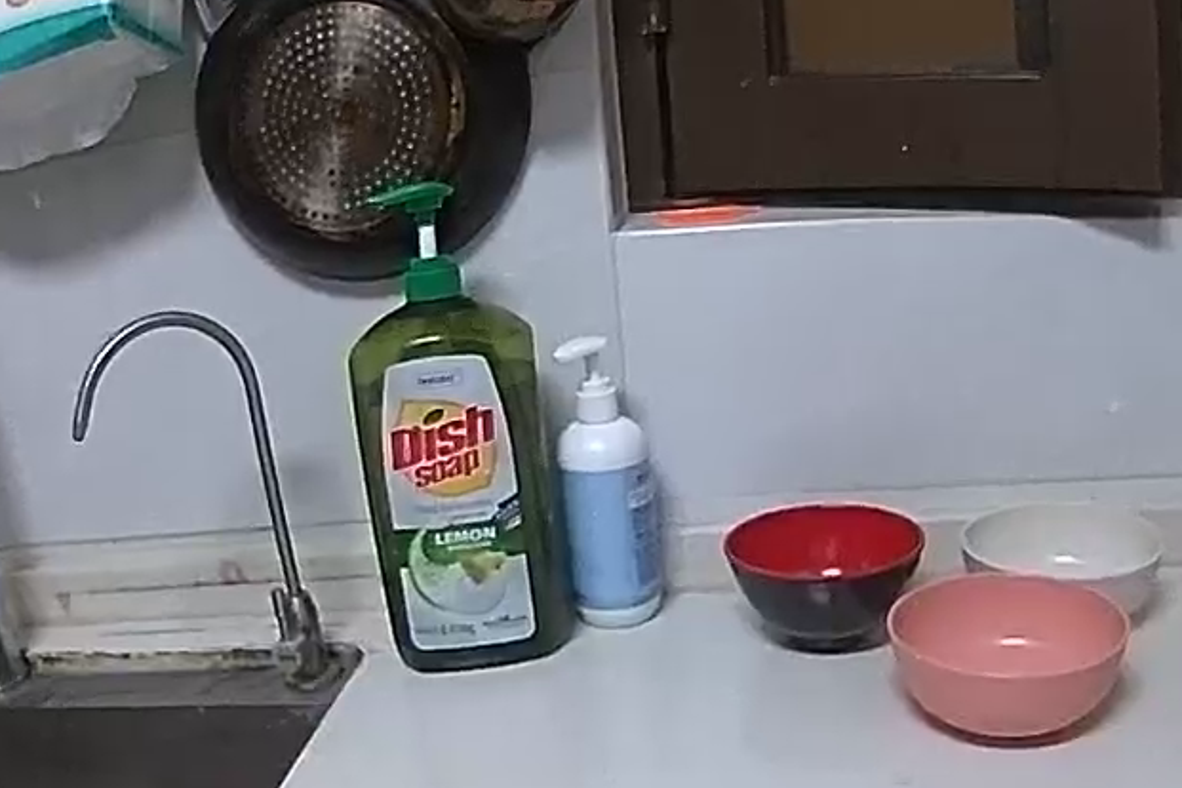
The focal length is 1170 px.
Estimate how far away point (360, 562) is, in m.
0.798
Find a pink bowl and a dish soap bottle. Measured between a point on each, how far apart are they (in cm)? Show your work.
Pink bowl: at (979, 627), depth ≈ 64.8 cm
Dish soap bottle: at (450, 370), depth ≈ 63.7 cm
Difference in the image plane ≈ 33.0 cm
Depth difference = 64.8 - 63.7 = 1.1 cm
Total distance = sqrt(difference in the image plane^2 + depth difference^2) = sqrt(33.0^2 + 1.1^2) = 33.0 cm
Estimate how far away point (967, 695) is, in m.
0.560
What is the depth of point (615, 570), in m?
0.736
